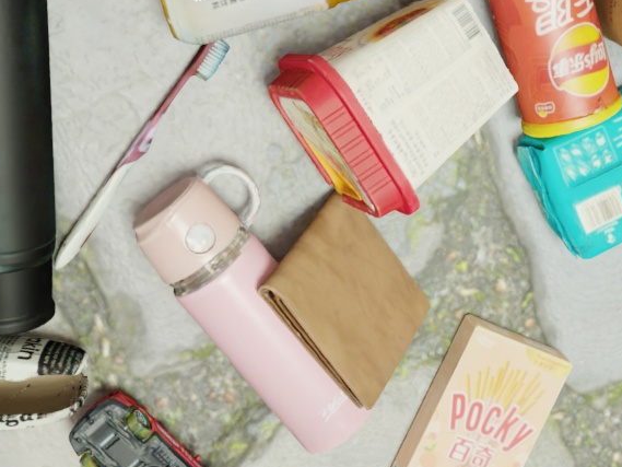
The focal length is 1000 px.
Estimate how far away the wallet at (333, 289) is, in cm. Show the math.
Edge pixels: (294, 242), (399, 364)
Physical size parallel to the image plane: about 10.8 cm
Size in pixels = sqrt((399 - 294)^2 + (364 - 242)^2) = 161 px
Distance from the camera = focal length * physical size / size in pixels = 1000 * 10.8 / 161 = 67.1 cm
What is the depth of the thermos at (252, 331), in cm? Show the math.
Edge pixels: (181, 178), (317, 453)
Physical size parallel to the image plane: about 20.6 cm
Size in pixels = sqrt((317 - 181)^2 + (453 - 178)^2) = 307 px
Distance from the camera = focal length * physical size / size in pixels = 1000 * 20.6 / 307 = 67.1 cm
